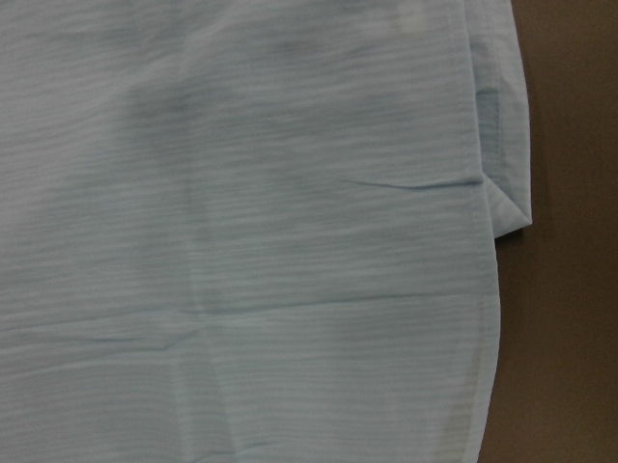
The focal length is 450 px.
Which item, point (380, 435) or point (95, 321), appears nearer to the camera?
point (380, 435)

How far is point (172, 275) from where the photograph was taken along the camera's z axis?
248mm

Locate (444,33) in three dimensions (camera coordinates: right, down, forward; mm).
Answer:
(65, -95, 216)

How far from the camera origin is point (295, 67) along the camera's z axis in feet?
0.761

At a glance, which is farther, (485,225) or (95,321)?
(95,321)

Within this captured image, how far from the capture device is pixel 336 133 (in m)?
0.228

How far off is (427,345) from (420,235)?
5.5 cm

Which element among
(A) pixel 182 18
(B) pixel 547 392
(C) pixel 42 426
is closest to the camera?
(B) pixel 547 392

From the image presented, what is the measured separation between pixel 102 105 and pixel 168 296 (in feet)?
0.374

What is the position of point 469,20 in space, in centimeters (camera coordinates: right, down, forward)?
(7.7, -10.1, 21.4)

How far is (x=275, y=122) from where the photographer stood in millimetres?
233

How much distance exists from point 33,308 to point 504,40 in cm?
29.4

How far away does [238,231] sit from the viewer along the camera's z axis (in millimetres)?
238

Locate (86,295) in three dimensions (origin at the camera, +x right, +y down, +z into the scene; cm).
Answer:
(-12.9, 3.8, 25.8)

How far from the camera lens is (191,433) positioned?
0.809 feet

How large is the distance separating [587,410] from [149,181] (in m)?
0.250

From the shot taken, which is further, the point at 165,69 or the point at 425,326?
the point at 165,69

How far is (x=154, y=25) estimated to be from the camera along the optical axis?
0.801 feet

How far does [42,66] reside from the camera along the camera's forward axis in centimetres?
26.1

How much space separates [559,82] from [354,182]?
0.346 ft

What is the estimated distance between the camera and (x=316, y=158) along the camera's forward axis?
230 millimetres

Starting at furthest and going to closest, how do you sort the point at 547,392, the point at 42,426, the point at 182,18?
1. the point at 42,426
2. the point at 182,18
3. the point at 547,392

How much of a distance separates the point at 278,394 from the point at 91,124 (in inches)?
7.20
